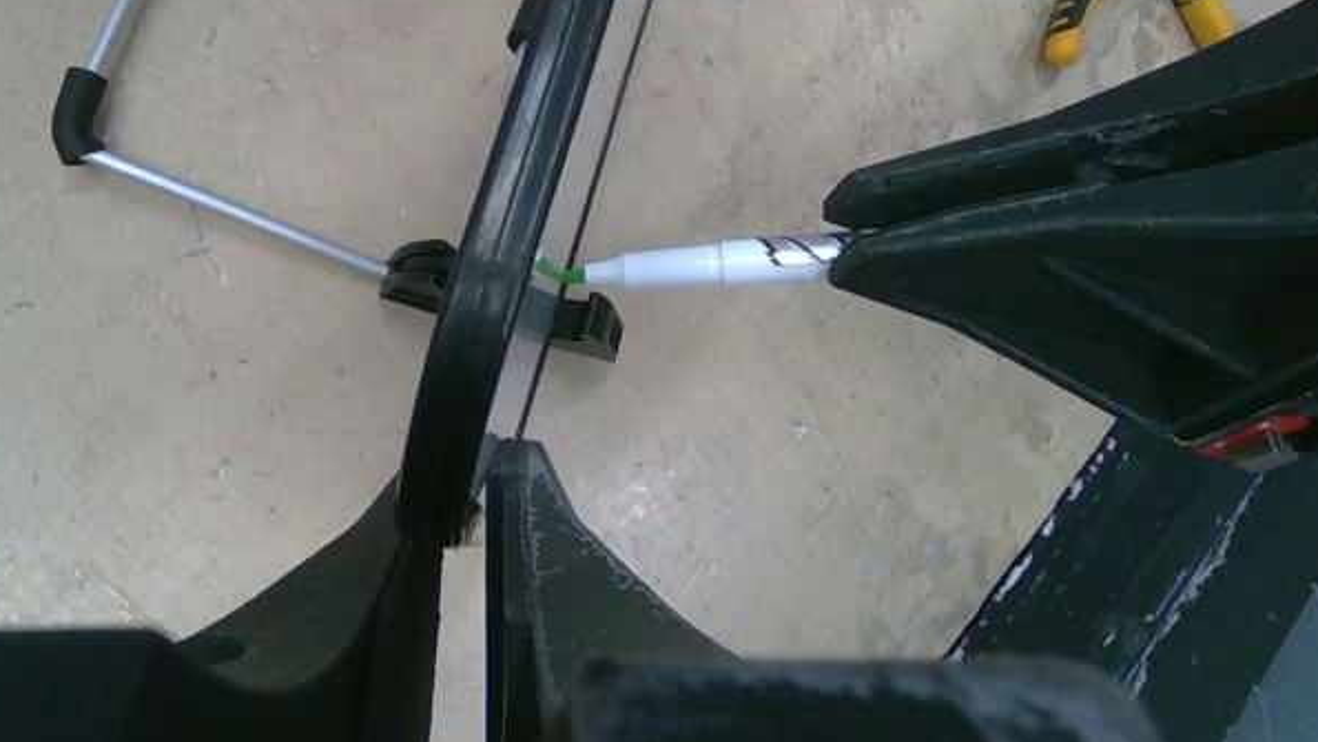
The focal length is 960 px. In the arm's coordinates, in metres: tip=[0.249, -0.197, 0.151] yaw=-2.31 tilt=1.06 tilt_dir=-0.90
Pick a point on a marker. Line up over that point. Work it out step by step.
Marker: pixel (756, 260)
Going straight down, the gripper lands at: (364, 471)
Error right in the image ≈ 0.061 m
Error up in the image ≈ 0.041 m
Image right, in the arm's axes = (cos(yaw), sin(yaw)) = (cos(-2.31), sin(-2.31)) = (-0.674, -0.739)
Image up, in the arm's axes = (-sin(yaw), cos(yaw)) = (0.739, -0.674)
Move = error right * image right + error up * image up = 0.061 * (-0.674, -0.739) + 0.041 * (0.739, -0.674) = (-0.011, -0.073) m
New position = tip + move = (0.249, -0.197) + (-0.011, -0.073) = (0.238, -0.270) m
Distance to move = sqrt((-0.011)^2 + (-0.073)^2) = 0.074 m
Lined up to begin with (within 0.02 m)? 0.074 >= 0.02, so no
